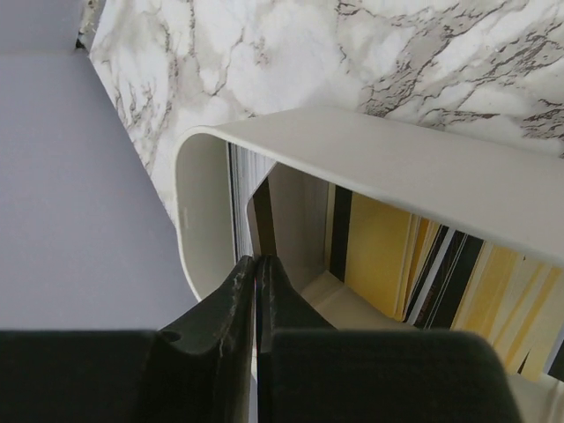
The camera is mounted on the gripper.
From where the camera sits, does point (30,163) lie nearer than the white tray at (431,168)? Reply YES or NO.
NO
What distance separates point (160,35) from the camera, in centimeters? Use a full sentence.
The depth of point (160,35) is 27.7 cm.
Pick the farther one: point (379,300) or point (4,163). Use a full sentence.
Of point (379,300) and point (4,163), the one with the larger depth is point (4,163).
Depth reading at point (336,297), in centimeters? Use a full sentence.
In camera coordinates, point (336,297) has a depth of 21.0 cm.
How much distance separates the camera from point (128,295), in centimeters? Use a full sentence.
Point (128,295) is at a depth of 36.5 cm.
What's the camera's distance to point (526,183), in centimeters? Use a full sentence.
The depth of point (526,183) is 11.3 cm.
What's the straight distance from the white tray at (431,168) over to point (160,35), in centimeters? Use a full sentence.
Measured in 3D, the distance from the white tray at (431,168) to point (160,35) is 23.7 cm.
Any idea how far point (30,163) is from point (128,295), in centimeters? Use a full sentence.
The actual distance between point (30,163) and point (128,295) is close to 15.3 cm.
